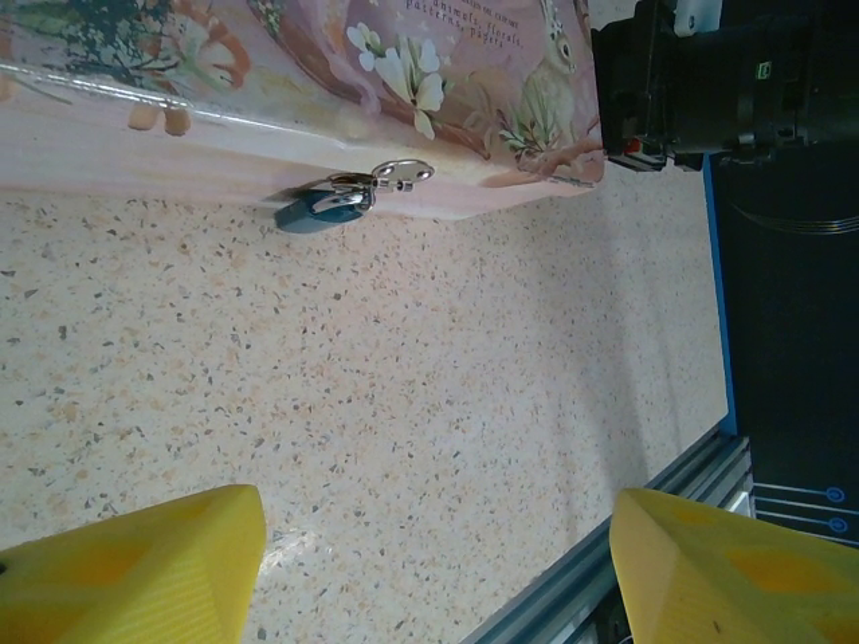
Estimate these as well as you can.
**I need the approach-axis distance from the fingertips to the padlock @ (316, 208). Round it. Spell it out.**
Five inches.

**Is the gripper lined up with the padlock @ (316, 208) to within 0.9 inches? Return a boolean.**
False

